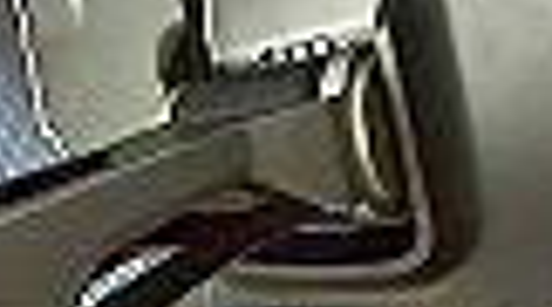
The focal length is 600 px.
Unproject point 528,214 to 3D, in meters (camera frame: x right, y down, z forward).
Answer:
(0.175, 0.043, 0.435)

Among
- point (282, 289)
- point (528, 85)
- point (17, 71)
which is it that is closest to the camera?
point (528, 85)

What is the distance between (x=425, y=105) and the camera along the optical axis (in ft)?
1.486

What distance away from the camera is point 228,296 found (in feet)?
1.892

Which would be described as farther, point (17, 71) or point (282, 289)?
point (17, 71)

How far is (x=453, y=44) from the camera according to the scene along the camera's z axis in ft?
1.426

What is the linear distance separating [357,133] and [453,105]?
87 mm

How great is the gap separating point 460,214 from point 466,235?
0.63 inches

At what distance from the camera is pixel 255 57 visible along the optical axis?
55.3cm

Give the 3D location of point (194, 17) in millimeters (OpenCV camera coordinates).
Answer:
(-78, -130, 558)

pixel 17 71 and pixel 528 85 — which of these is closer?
pixel 528 85

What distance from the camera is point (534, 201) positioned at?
0.431 metres

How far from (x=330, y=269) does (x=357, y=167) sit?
4.46 inches

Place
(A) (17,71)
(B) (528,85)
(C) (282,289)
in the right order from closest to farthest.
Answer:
(B) (528,85) < (C) (282,289) < (A) (17,71)

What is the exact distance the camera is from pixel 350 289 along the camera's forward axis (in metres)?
0.514

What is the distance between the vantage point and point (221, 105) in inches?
17.55

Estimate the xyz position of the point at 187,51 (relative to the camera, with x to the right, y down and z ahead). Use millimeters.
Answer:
(-84, -97, 555)

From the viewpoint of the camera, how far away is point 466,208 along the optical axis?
0.455 m

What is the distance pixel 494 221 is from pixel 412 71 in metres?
0.124

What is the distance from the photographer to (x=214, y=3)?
56.4 centimetres

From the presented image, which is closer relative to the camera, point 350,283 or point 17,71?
point 350,283

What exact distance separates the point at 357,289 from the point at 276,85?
0.642ft

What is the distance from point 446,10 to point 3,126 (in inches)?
39.52
